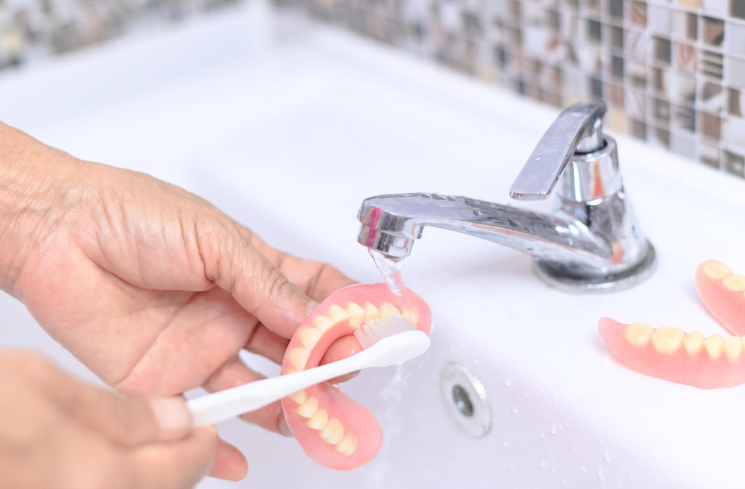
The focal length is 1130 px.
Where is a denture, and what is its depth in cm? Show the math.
Location: (325, 401)
Endpoints: (317, 462), (365, 285)
Size in pixels = sqrt((365 - 317)^2 + (462 - 285)^2) = 183 px
True size: about 7.4 cm
Distance = focal length * true size / size in pixels = 1130 * 7.4 / 183 = 45.7 cm
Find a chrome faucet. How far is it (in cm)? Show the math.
Location: (551, 238)
Endpoints: (359, 218), (629, 209)
Size in pixels = sqrt((629 - 359)^2 + (218 - 209)^2) = 270 px
True size: about 11.3 cm
Distance = focal length * true size / size in pixels = 1130 * 11.3 / 270 = 47.3 cm
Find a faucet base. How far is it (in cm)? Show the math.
Location: (602, 281)
Endpoints: (539, 278), (654, 269)
Size in pixels = sqrt((654 - 539)^2 + (278 - 269)^2) = 115 px
True size: about 5.1 cm
Distance = focal length * true size / size in pixels = 1130 * 5.1 / 115 = 50.1 cm
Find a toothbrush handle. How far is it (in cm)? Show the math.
Location: (266, 391)
Endpoints: (192, 414), (364, 358)
Size in pixels = sqrt((364 - 192)^2 + (414 - 358)^2) = 181 px
True size: about 6.5 cm
Distance = focal length * true size / size in pixels = 1130 * 6.5 / 181 = 40.6 cm
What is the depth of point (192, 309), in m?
0.534
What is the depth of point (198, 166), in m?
0.655
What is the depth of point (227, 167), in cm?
64.4
